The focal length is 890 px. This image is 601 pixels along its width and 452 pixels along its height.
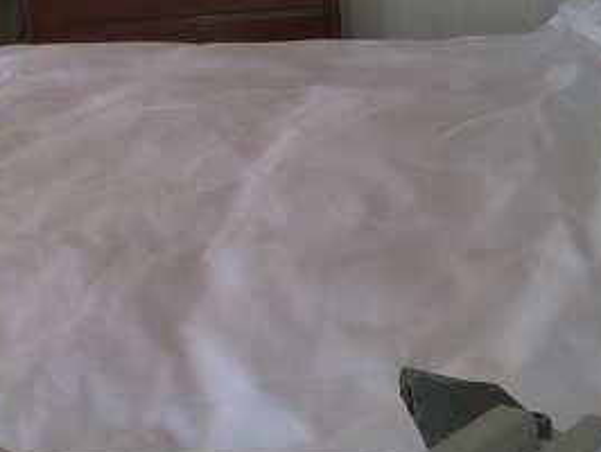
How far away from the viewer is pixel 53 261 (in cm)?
65.9

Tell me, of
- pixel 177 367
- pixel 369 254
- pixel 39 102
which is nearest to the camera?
pixel 177 367

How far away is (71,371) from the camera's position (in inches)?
20.73

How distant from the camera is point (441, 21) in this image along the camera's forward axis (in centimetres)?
343.5

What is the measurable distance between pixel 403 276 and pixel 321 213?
120mm

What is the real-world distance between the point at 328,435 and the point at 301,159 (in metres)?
0.408

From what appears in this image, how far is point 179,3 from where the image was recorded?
303.4 cm

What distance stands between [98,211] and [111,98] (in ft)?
1.386

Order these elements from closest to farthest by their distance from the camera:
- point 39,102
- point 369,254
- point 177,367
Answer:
1. point 177,367
2. point 369,254
3. point 39,102

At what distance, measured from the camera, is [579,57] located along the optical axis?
119.6cm

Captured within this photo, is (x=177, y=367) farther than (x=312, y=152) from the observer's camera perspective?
No

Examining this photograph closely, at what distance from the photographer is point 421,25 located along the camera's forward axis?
3.453 metres

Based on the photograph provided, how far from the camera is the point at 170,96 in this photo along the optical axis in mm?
1125

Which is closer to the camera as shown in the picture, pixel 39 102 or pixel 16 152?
pixel 16 152

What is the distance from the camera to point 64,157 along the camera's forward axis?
0.918 m

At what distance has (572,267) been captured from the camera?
0.609 m

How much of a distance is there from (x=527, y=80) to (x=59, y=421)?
77.5cm

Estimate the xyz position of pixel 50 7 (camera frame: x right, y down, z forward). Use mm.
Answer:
(-904, -795, 3095)

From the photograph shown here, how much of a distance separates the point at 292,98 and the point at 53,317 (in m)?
0.574

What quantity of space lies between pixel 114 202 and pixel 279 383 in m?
0.324

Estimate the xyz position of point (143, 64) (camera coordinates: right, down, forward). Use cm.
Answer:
(-24.4, -25.2, 135.3)

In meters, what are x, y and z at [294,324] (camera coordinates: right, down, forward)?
(-0.005, 0.061, 0.565)

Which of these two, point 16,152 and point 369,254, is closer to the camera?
point 369,254
